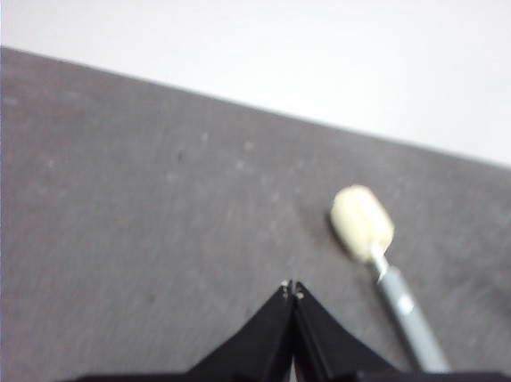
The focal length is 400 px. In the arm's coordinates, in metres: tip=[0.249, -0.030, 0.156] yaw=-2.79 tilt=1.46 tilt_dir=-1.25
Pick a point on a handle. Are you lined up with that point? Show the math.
Handle: at (431, 358)
Where the gripper would land if it went straight down: below the image
Offset right in the image ~ 0.148 m
Offset up in the image ~ 0.122 m
Image right, in the arm's axes = (cos(yaw), sin(yaw)) = (cos(-2.79), sin(-2.79)) = (-0.939, -0.344)
Image up, in the arm's axes = (-sin(yaw), cos(yaw)) = (0.344, -0.939)
Move = offset right * image right + offset up * image up = 0.148 * (-0.939, -0.344) + 0.122 * (0.344, -0.939) = (-0.097, -0.165) m
New position = tip + move = (0.249, -0.030) + (-0.097, -0.165) = (0.152, -0.195) m
Distance to move = sqrt((-0.097)**2 + (-0.165)**2) = 0.191 m
Lined up (within 0.02 m)? 0.191 >= 0.02, so no
